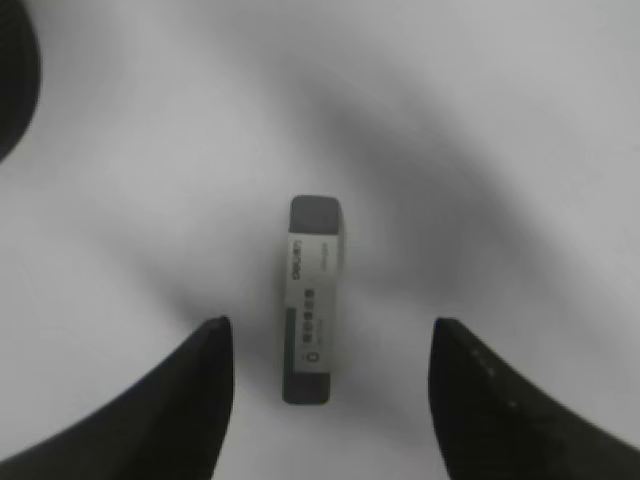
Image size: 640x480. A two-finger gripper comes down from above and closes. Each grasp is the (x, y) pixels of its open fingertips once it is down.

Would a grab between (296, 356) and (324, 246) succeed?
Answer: No

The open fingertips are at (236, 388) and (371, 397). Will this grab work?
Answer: Yes

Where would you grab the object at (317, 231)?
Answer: [[251, 299], [367, 304]]

